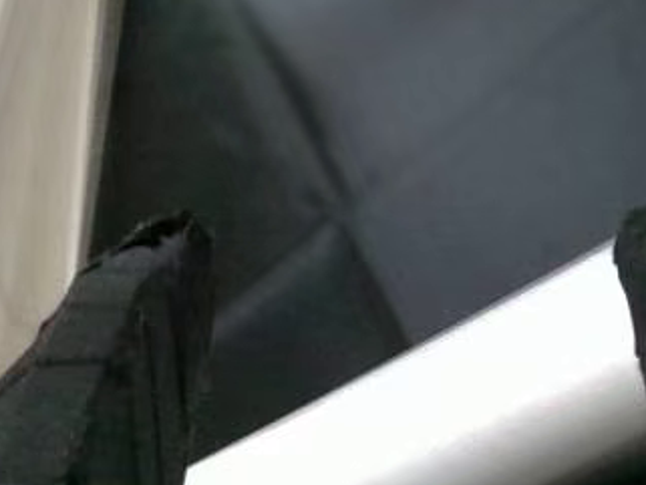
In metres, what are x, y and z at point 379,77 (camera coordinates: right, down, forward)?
(0.018, -0.053, 0.257)

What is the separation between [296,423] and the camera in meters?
0.203

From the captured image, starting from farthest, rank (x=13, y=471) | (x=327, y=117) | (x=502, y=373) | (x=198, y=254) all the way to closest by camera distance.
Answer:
(x=327, y=117), (x=502, y=373), (x=198, y=254), (x=13, y=471)

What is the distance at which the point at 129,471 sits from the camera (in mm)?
74

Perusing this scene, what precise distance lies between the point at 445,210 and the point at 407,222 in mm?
12

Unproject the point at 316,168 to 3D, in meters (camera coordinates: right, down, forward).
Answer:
(-0.002, -0.024, 0.255)

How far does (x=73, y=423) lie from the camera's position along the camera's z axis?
0.066 m

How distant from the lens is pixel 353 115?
0.841ft

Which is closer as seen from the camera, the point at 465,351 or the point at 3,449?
the point at 3,449

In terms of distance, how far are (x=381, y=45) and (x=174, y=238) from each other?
0.611ft

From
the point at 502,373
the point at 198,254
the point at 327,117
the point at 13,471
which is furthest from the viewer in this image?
the point at 327,117

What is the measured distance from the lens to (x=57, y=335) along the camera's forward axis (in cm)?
7.4

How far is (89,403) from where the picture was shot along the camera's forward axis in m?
0.067

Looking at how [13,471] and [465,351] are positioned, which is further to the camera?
[465,351]

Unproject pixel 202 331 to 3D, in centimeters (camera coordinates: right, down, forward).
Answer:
(-1.4, 1.0, 9.8)

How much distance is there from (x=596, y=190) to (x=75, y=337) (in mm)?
141

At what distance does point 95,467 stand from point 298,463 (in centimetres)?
13.3

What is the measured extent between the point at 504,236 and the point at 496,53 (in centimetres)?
6.2

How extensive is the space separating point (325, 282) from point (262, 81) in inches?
4.03

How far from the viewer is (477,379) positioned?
176mm

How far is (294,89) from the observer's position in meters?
0.283

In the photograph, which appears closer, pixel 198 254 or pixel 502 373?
pixel 198 254

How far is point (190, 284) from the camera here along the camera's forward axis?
0.093 meters
